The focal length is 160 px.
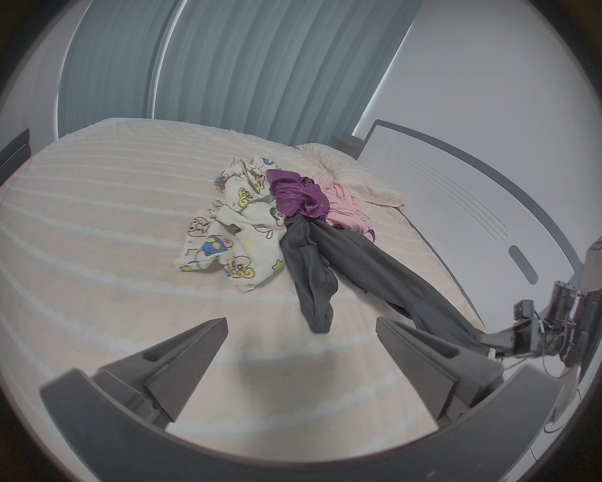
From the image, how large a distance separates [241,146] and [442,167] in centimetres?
95.4

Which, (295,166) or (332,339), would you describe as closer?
(332,339)

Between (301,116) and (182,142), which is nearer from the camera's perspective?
(182,142)

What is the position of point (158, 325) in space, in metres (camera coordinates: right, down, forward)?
(-0.161, 0.096, 0.135)

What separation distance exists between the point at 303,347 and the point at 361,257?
0.168 m

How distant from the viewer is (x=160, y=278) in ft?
0.565

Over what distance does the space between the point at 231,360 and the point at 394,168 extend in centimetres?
108.7

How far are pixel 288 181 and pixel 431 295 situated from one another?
1.052 ft

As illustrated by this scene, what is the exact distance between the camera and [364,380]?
171mm

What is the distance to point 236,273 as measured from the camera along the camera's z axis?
0.208 metres

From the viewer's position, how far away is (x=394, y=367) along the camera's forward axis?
0.194 meters

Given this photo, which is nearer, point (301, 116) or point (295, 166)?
point (295, 166)

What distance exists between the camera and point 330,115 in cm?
123.4

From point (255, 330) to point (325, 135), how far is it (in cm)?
166.4

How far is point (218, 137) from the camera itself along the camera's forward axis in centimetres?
69.1

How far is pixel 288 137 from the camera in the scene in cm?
129.2

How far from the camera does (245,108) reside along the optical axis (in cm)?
104.1

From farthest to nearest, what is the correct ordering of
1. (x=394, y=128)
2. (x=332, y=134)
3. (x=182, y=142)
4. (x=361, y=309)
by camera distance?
1. (x=332, y=134)
2. (x=394, y=128)
3. (x=182, y=142)
4. (x=361, y=309)

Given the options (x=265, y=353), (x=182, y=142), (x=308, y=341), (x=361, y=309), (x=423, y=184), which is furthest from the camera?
(x=423, y=184)

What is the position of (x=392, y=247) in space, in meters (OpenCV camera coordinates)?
(0.307, 0.022, 0.495)

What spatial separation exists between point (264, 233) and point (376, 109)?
1.506 meters

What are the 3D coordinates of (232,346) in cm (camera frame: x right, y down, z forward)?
(-7.7, 12.1, 15.8)

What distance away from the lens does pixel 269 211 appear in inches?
10.55
